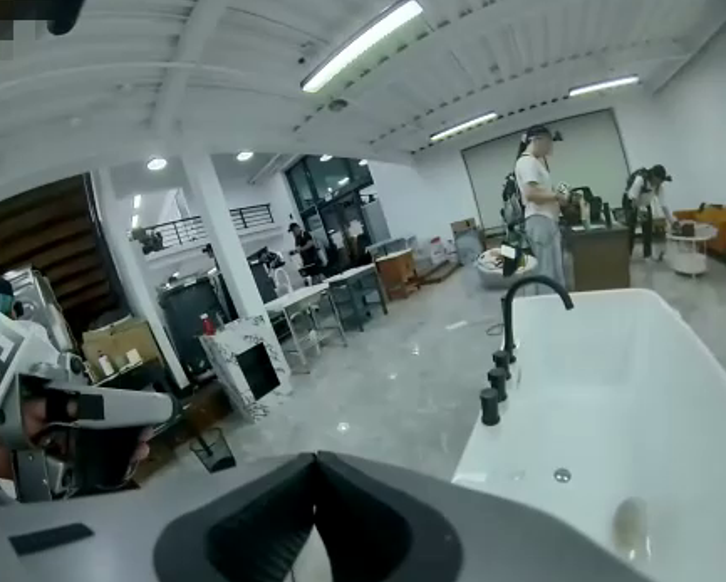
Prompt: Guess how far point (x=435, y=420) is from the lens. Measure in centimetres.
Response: 138.8 centimetres

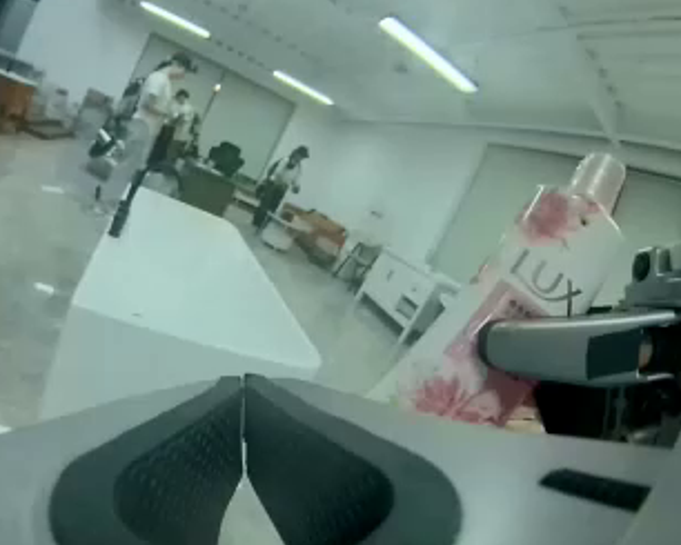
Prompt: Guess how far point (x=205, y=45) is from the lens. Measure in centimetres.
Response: 429.9 centimetres

